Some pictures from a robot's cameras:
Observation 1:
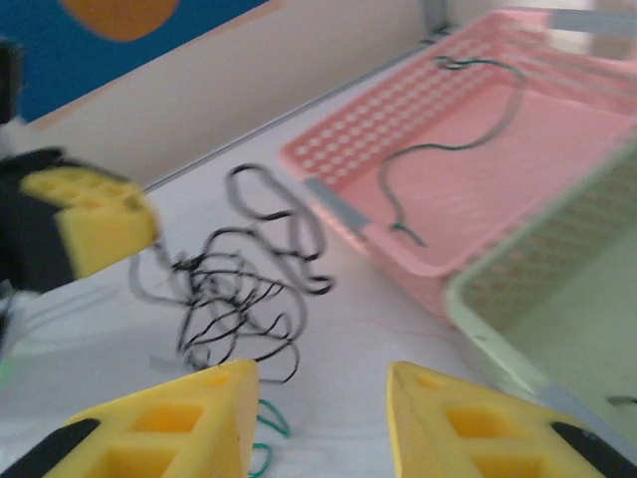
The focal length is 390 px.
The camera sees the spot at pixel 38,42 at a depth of 0.496 m.
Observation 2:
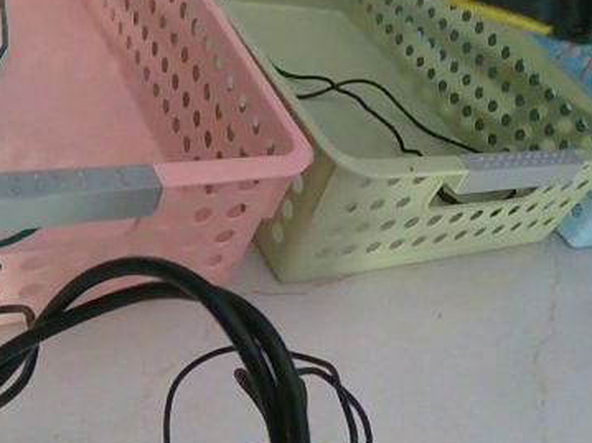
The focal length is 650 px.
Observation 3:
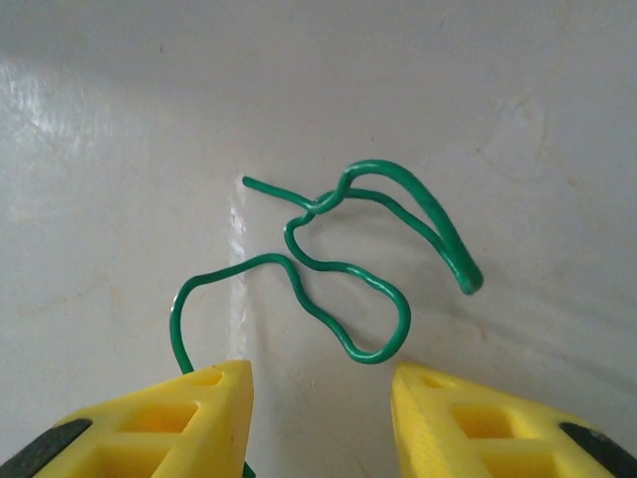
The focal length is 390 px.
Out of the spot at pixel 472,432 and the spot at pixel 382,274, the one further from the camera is the spot at pixel 382,274.
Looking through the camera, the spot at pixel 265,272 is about 0.114 m away.
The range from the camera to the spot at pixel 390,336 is 0.101 m.
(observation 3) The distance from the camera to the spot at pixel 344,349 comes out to 0.103 m.
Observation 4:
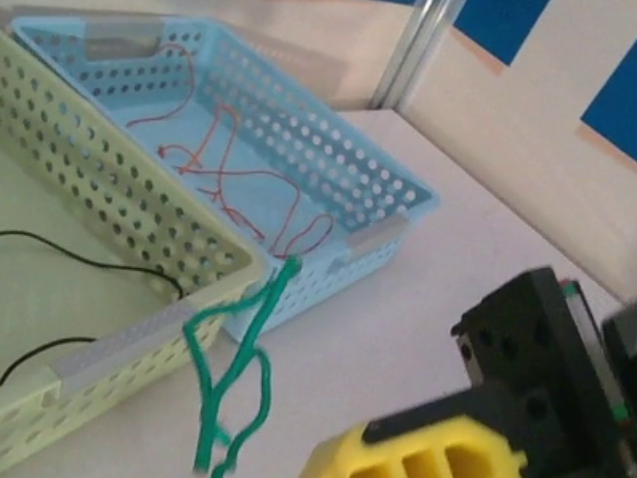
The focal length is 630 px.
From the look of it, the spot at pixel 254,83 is 0.605 m from the camera.
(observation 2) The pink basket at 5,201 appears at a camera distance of 0.176 m.
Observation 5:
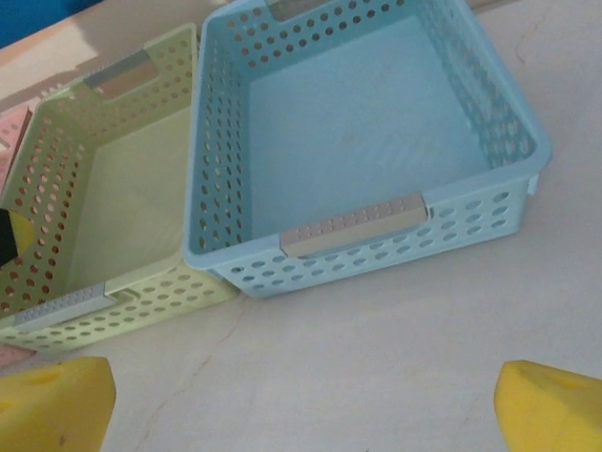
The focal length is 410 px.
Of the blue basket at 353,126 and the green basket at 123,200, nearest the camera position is the blue basket.
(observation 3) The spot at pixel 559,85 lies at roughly 0.097 m from the camera.
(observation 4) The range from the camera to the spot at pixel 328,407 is 0.410 m.
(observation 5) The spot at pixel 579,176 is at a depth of 0.271 m.
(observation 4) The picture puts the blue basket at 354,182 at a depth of 0.564 m.
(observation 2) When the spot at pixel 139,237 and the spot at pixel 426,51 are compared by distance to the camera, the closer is the spot at pixel 139,237.
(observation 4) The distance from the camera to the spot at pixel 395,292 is 0.540 m.
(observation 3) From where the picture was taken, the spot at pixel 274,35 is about 0.125 m away.
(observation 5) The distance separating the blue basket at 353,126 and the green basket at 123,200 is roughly 0.255 m.
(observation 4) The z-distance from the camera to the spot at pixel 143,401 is 0.361 m.
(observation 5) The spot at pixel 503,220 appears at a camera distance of 0.245 m.
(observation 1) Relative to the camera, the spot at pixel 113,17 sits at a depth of 0.508 m.
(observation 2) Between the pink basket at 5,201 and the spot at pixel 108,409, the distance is 0.092 m.
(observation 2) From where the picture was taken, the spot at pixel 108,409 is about 0.231 m away.
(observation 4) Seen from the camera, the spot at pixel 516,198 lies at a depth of 0.793 m.
